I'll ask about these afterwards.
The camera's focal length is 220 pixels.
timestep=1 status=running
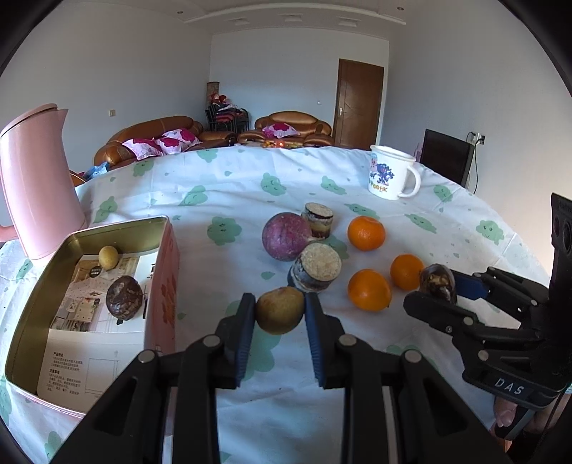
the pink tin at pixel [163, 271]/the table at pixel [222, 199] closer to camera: the pink tin
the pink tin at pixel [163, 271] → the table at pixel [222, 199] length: 20.4 cm
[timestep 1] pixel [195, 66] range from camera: 287.8 cm
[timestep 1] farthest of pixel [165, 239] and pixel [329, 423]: pixel [165, 239]
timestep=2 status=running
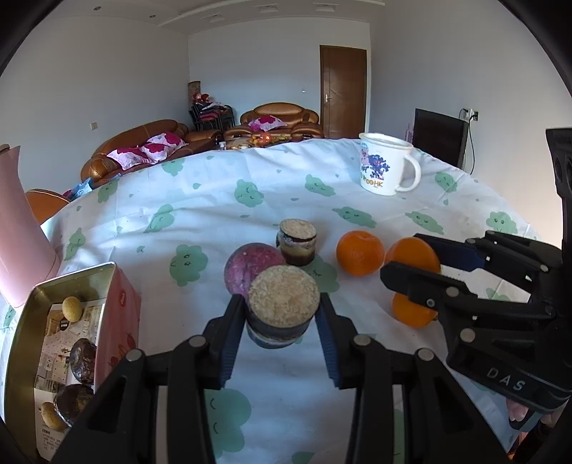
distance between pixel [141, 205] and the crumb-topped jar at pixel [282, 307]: 30.9 cm
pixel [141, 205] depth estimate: 29.6 cm
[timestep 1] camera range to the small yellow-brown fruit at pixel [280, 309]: 10.7 cm
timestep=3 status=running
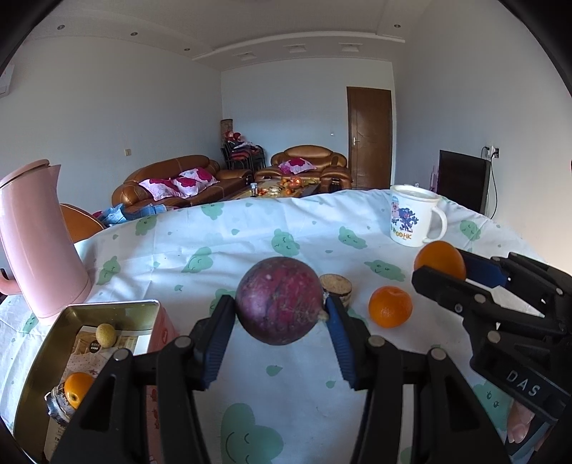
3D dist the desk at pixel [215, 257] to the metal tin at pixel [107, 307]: 18.6 cm
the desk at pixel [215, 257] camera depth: 33.2 cm
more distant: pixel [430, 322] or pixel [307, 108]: pixel [307, 108]
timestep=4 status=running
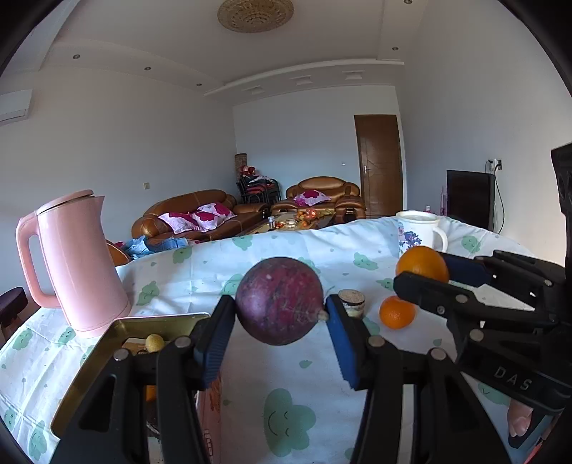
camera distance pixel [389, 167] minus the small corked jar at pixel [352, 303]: 350.6 cm
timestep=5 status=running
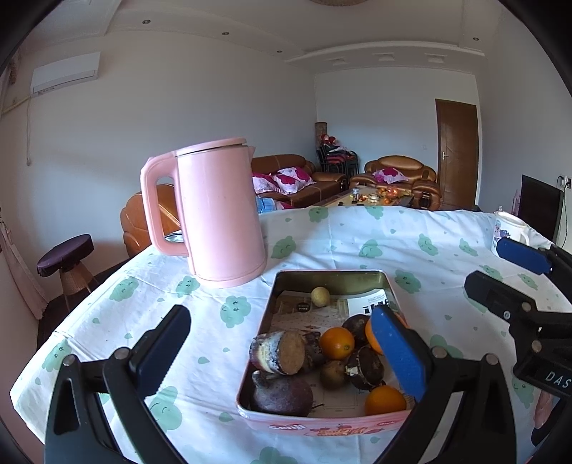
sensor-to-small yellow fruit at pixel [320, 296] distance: 27.5 cm
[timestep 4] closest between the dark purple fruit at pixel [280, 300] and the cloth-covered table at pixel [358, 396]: the dark purple fruit
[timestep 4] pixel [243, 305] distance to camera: 10.6 cm
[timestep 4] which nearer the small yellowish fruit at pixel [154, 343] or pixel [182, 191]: the small yellowish fruit at pixel [154, 343]
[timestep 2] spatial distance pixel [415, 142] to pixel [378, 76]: 228.4 cm
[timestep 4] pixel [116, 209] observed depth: 204.2 cm
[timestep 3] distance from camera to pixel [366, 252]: 33.3 cm
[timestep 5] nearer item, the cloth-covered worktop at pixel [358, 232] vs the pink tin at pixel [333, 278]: the pink tin
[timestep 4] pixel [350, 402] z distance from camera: 14.9 cm
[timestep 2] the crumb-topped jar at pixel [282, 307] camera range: 10.3 cm
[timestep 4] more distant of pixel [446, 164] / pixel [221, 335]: pixel [446, 164]
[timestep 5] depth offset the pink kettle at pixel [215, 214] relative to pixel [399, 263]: -5.0 cm
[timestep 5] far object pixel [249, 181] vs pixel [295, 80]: pixel [295, 80]
